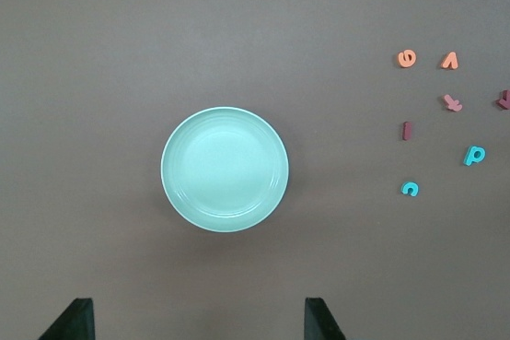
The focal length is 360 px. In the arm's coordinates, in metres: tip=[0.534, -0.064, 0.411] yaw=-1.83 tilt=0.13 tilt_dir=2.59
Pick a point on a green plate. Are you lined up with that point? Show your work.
Green plate: pixel (225, 169)
Going straight down, the gripper lands at: (225, 156)
Gap right in the image: about -0.002 m
Gap up in the image: about -0.020 m
Image right, in the arm's axes = (cos(yaw), sin(yaw)) = (cos(-1.83), sin(-1.83)) = (-0.256, -0.967)
Image up, in the arm's axes = (-sin(yaw), cos(yaw)) = (0.967, -0.256)
Move = gap right * image right + gap up * image up = -0.002 * (-0.256, -0.967) + (-0.020) * (0.967, -0.256) = (-0.019, 0.007) m
Target = tip + move = (0.534, -0.064) + (-0.019, 0.007) = (0.515, -0.057) m
Distance to move = sqrt((-0.019)^2 + 0.007^2) = 0.02025 m
Lined up (within 0.02 m)? 0.02025 >= 0.02, so no
